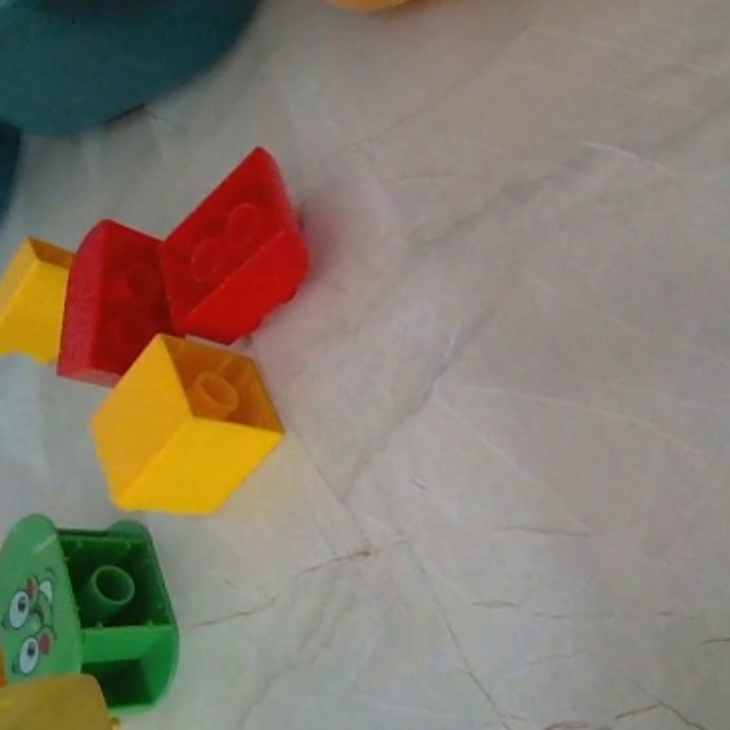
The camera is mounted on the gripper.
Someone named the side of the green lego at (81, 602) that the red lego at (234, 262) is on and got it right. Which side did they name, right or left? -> Right.
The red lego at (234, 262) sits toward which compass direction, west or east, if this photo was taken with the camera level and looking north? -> West.
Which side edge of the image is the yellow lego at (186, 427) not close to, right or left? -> Right.
